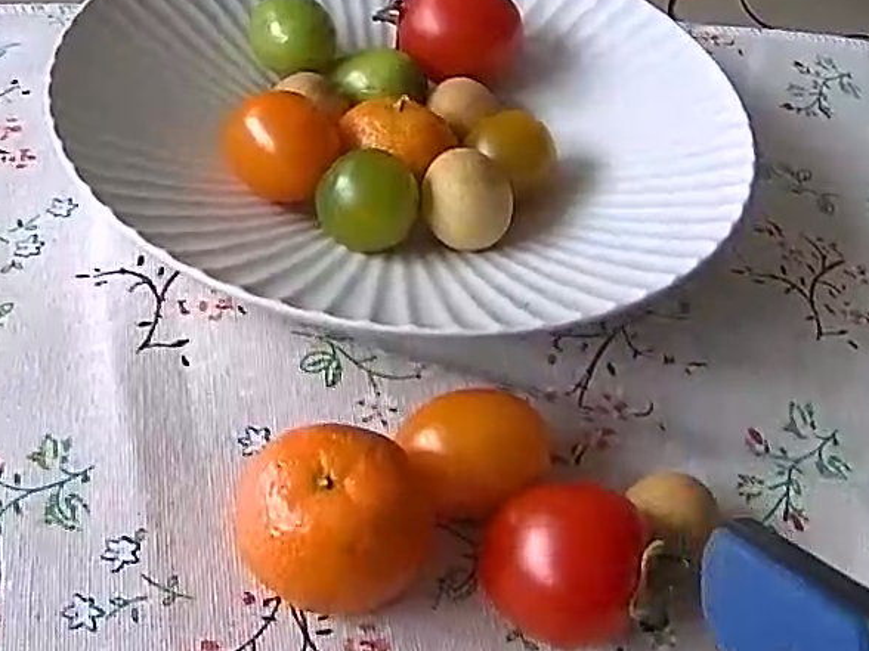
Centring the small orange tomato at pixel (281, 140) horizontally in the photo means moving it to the right.
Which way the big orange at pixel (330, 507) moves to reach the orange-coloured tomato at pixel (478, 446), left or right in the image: right.
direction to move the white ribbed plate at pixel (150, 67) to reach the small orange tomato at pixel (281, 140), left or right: right
